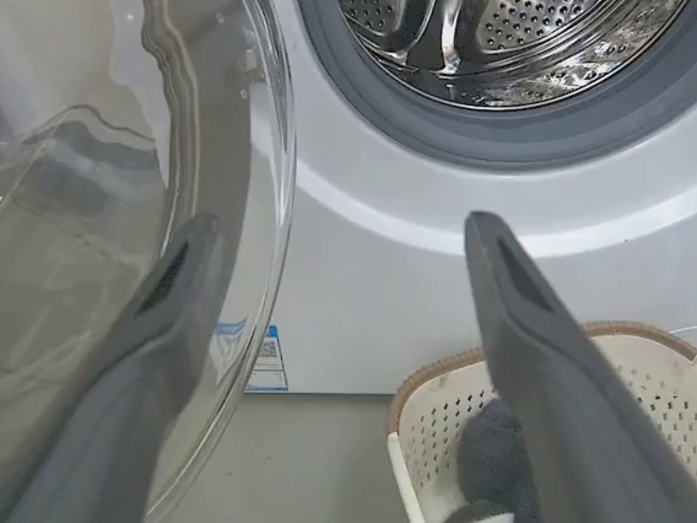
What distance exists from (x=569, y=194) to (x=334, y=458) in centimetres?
37.0

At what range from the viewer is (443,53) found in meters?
0.807

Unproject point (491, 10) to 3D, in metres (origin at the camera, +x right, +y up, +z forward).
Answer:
(0.189, 0.331, 0.763)

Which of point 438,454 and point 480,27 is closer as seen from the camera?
point 438,454

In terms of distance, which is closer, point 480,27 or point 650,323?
point 650,323

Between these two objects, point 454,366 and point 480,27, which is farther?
point 480,27

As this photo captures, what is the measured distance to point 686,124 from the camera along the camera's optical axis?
1.498 feet

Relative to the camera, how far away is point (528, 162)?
0.491 metres

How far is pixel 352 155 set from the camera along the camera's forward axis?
0.497 meters

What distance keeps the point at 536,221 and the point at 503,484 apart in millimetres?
226

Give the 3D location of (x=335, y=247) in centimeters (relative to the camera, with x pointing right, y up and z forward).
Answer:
(-1.2, 1.2, 54.2)

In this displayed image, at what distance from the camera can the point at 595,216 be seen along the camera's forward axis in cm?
51.7

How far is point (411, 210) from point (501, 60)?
38.8 cm

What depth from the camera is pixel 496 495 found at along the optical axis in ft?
1.746

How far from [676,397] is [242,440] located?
0.444 metres

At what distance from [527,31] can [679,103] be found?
0.374m

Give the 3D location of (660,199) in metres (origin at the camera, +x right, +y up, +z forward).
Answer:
(0.264, 0.052, 0.500)

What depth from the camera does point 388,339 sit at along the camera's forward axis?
0.618 m

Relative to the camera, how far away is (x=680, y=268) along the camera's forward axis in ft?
1.736

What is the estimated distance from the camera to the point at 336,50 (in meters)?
0.437

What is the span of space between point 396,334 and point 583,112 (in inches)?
10.89
